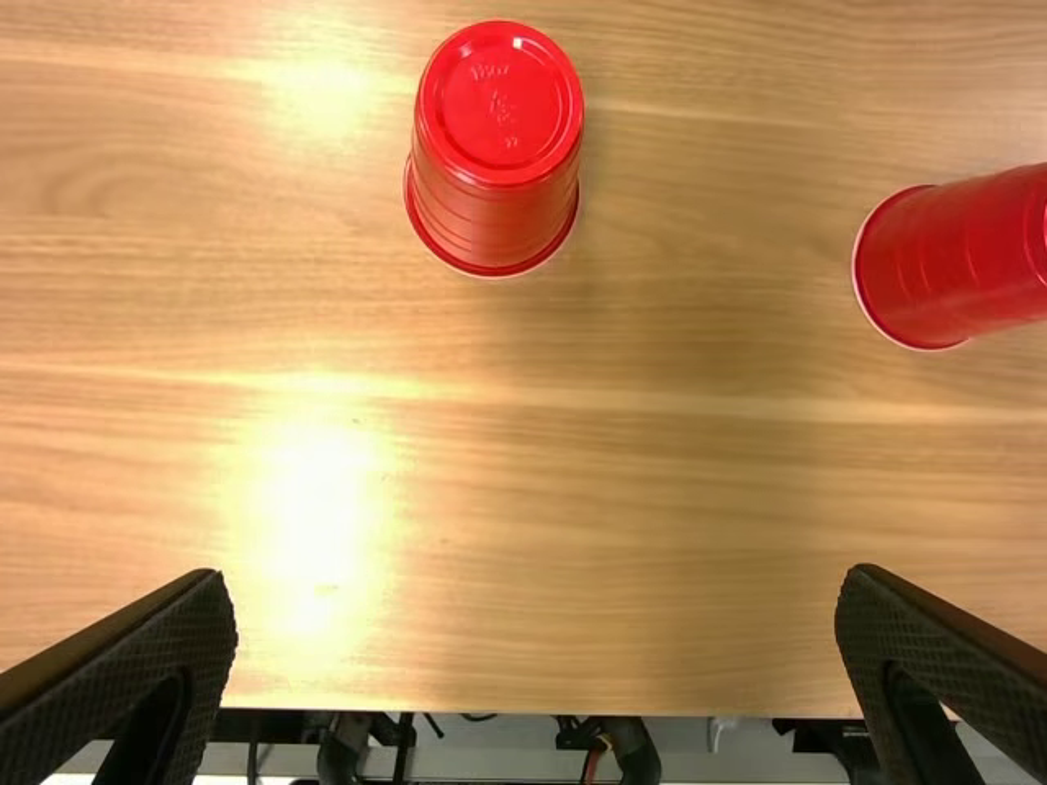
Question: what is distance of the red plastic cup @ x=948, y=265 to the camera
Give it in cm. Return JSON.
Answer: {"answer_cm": 30.8}

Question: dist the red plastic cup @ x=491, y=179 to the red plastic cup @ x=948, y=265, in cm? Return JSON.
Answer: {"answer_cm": 22.9}

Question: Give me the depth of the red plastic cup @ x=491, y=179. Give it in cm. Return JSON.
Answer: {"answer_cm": 23.9}

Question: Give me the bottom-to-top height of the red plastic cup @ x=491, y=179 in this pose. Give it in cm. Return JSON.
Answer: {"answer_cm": 11.2}

